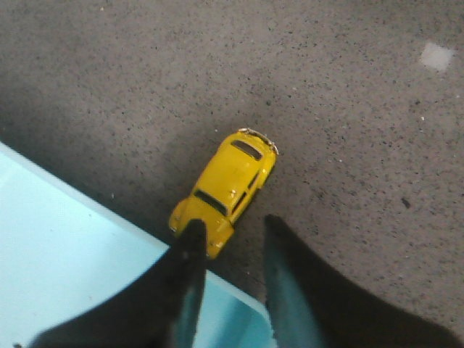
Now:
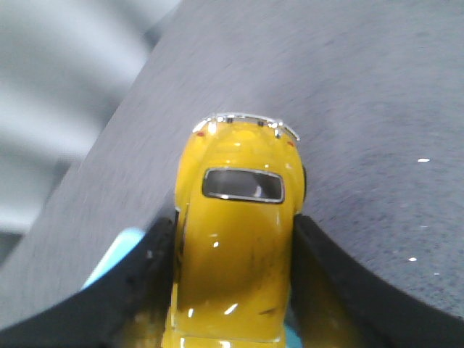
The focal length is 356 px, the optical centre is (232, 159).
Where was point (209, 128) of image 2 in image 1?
moved
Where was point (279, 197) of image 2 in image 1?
moved
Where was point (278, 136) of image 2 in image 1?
moved
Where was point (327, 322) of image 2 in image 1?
on the gripper
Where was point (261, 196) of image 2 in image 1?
moved
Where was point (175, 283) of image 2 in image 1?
on the gripper
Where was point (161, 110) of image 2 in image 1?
out of view
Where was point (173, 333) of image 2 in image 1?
moved
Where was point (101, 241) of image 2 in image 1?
out of view
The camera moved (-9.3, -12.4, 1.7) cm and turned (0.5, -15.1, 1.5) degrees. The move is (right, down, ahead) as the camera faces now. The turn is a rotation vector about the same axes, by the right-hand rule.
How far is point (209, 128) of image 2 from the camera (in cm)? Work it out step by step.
Match in image 1: it moved, so can't triangulate
Depth by eye ≈ 13.1 cm
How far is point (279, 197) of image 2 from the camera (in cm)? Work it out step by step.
Match in image 1: it moved, so can't triangulate
Depth by eye ≈ 10.9 cm
